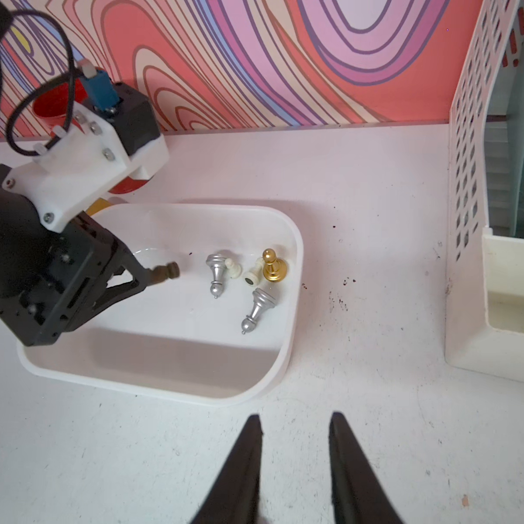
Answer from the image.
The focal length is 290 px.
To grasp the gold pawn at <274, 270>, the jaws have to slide left.
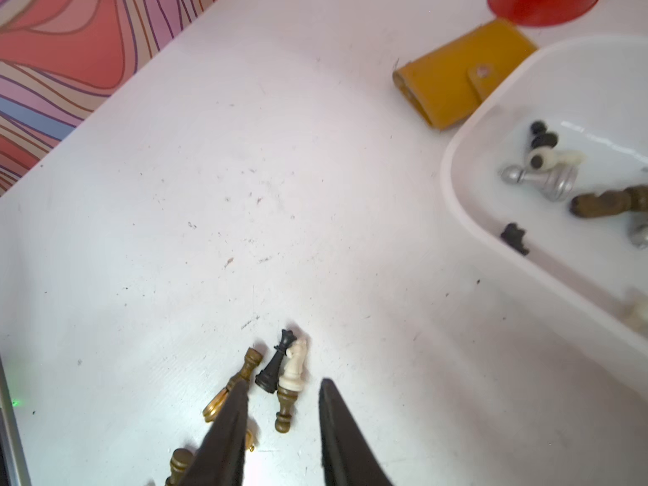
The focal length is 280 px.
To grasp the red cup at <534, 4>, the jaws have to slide right.
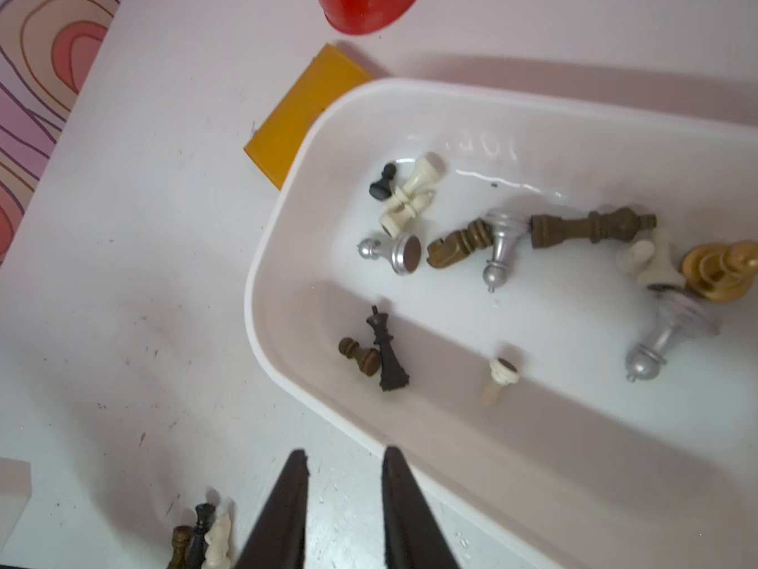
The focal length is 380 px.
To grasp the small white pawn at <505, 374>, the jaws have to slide right.
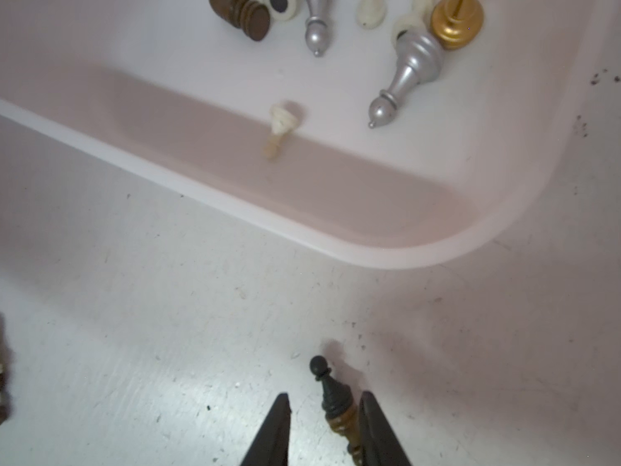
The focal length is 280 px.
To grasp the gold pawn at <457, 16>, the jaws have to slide right.
